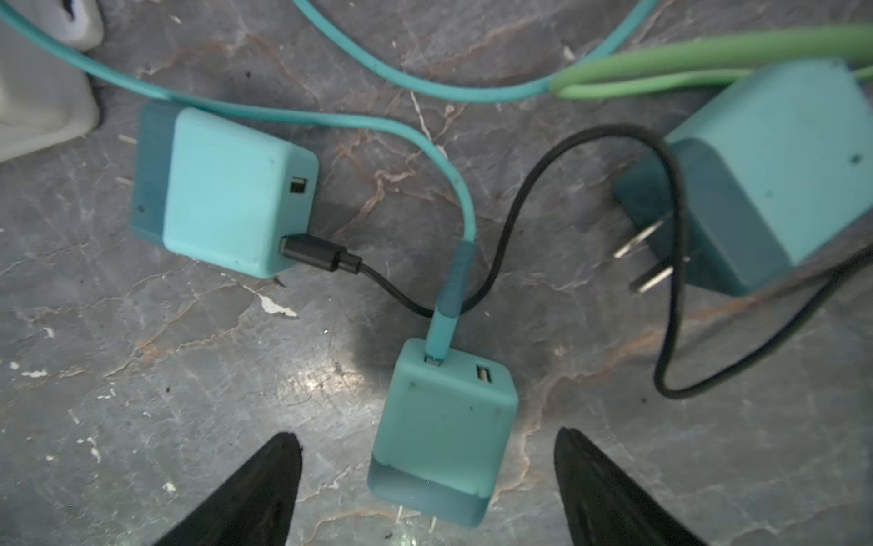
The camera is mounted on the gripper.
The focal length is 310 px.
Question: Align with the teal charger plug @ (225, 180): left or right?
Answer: left

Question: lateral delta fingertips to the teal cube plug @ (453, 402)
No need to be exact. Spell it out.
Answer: one centimetre right

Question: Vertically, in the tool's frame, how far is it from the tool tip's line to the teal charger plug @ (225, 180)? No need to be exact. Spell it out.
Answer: seven centimetres up

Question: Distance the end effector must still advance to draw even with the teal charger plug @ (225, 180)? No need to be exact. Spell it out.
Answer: three centimetres

